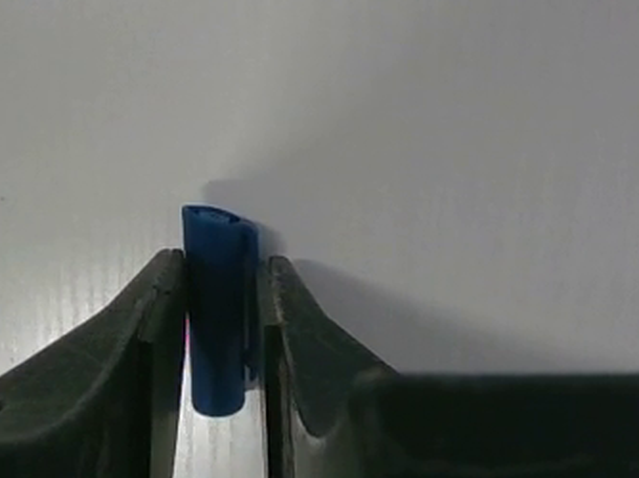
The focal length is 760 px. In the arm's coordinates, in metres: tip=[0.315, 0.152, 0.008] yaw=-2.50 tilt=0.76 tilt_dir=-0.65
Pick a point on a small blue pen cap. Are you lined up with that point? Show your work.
Small blue pen cap: at (220, 306)
Spot straight below the gripper: (238, 261)
Offset right in the image ≈ -0.002 m
Offset up in the image ≈ -0.008 m
Image right, in the arm's axes = (cos(yaw), sin(yaw)) = (cos(-2.50), sin(-2.50)) = (-0.801, -0.598)
Image up, in the arm's axes = (-sin(yaw), cos(yaw)) = (0.598, -0.801)
Move = offset right · image right + offset up · image up = -0.002 · (-0.801, -0.598) + (-0.008) · (0.598, -0.801) = (-0.003, 0.008) m
New position = tip + move = (0.315, 0.152) + (-0.003, 0.008) = (0.312, 0.160) m
Length of the move = √((-0.003)² + 0.008²) = 0.009 m
Lined up (within 0.02 m)? 0.009 < 0.02, so yes
